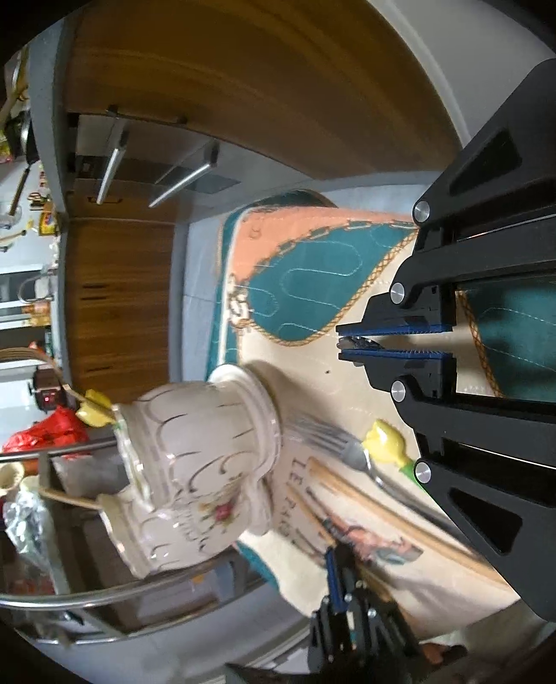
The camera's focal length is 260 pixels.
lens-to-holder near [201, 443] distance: 0.15m.
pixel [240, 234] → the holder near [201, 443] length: 0.17m.
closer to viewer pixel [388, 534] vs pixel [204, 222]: Pixel [388, 534].
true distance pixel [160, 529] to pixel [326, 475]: 0.13m.
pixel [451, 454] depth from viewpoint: 0.06m.
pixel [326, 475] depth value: 0.18m.
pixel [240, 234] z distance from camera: 0.22m.
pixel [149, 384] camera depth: 1.50m.
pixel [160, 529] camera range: 0.14m.
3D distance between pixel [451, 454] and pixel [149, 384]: 1.71m.
